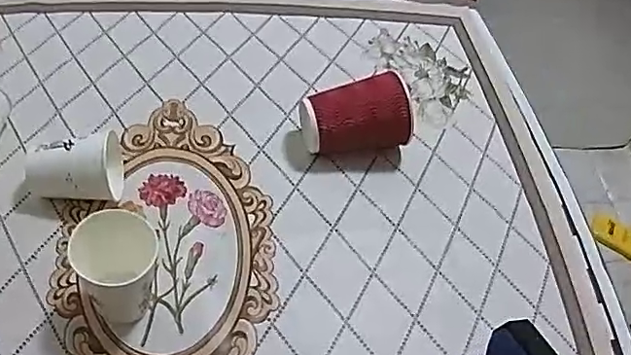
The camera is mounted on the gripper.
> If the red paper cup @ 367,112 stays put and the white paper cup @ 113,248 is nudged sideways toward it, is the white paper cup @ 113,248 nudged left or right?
right
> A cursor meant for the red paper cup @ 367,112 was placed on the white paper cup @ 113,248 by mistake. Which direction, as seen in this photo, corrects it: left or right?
right
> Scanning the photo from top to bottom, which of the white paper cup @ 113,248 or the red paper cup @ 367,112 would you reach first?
the red paper cup
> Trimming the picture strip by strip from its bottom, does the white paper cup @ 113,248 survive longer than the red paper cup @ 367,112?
no
